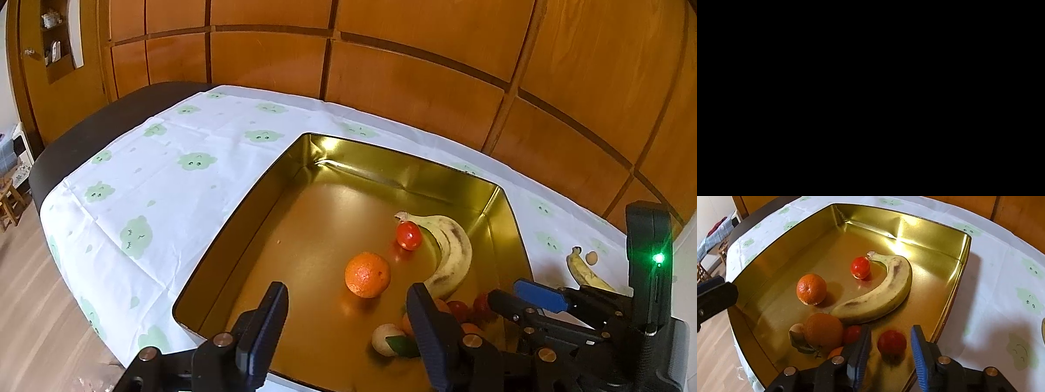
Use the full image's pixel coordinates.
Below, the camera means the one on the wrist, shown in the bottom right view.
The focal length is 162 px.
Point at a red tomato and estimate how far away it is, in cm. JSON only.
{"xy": [892, 343], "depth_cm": 13.6}
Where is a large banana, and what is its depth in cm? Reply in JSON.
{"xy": [883, 294], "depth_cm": 17.0}
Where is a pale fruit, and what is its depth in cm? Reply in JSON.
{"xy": [796, 331], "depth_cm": 14.6}
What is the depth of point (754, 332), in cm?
16.7
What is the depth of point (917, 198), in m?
0.402
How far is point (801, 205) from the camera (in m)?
0.453
